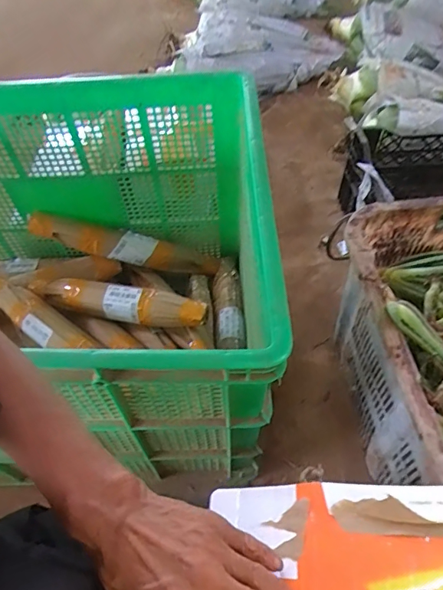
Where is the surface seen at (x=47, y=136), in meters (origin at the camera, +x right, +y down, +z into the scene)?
(-0.338, -0.308, 0.844)

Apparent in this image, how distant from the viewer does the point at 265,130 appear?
4.318ft

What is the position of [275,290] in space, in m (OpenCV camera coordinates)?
(0.060, -0.006, 0.481)

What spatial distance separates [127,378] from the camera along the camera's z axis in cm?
47.9

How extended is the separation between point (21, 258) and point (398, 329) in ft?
2.753

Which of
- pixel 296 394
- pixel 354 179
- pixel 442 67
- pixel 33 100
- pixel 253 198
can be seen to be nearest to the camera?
pixel 253 198

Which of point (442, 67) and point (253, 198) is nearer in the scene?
point (253, 198)

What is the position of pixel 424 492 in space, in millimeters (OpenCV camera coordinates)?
(175, 171, 376)

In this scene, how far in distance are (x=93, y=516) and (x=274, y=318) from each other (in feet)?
0.822

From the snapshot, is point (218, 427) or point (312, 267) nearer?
point (218, 427)

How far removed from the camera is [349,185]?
3.637 feet

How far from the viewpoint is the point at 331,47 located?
148.0cm

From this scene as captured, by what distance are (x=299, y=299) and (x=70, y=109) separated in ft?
2.107

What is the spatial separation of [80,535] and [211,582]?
0.103 meters

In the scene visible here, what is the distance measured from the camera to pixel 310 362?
972mm

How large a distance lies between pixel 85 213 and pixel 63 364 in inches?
23.85

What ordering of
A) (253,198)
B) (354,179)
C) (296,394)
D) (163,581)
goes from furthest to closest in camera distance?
1. (354,179)
2. (296,394)
3. (253,198)
4. (163,581)

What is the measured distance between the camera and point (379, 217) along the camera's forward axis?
0.728 meters

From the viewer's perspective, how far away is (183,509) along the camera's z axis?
0.350 metres

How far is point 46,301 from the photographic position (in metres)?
0.920

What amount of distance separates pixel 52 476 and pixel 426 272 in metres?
0.609

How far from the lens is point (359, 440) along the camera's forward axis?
0.860 metres

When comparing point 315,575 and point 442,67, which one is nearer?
point 315,575
